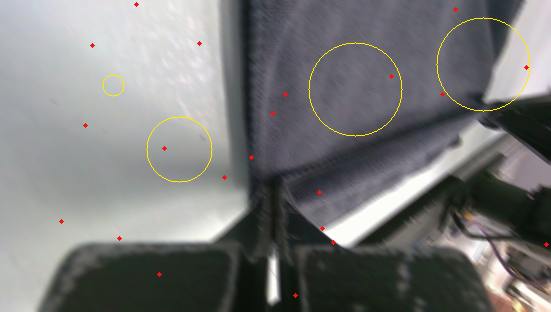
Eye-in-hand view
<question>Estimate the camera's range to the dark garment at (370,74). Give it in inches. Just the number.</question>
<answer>7.0</answer>
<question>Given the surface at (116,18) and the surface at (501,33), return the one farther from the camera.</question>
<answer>surface at (501,33)</answer>
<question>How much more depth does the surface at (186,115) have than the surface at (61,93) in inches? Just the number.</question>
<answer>1.1</answer>
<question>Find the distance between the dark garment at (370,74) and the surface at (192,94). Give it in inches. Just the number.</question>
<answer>4.4</answer>
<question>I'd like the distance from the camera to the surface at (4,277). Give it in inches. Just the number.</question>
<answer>3.8</answer>
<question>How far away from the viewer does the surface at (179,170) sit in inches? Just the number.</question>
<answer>4.8</answer>
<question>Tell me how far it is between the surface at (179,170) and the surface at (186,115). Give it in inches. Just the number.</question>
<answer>0.9</answer>
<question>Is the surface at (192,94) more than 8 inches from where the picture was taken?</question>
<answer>no</answer>
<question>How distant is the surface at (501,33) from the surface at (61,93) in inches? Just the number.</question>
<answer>13.2</answer>
